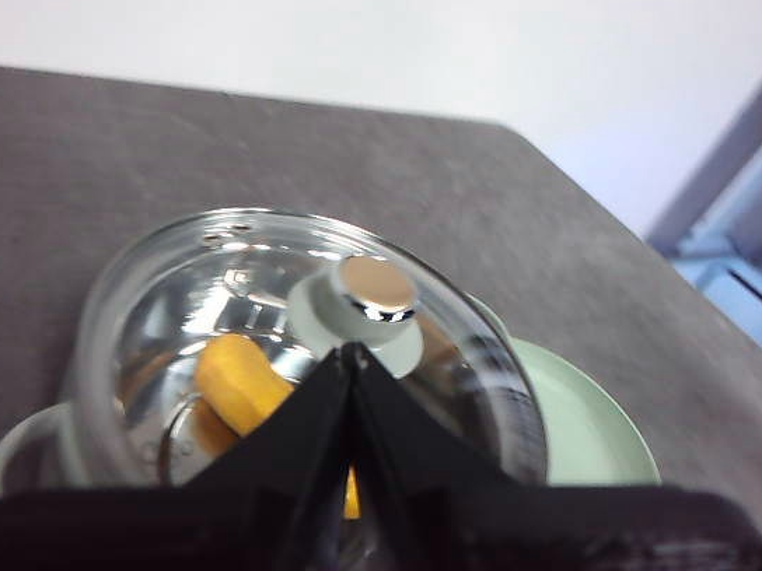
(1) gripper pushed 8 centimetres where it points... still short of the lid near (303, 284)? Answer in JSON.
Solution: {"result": true}
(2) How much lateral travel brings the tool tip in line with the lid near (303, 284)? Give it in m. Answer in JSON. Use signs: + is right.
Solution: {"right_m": -0.023}
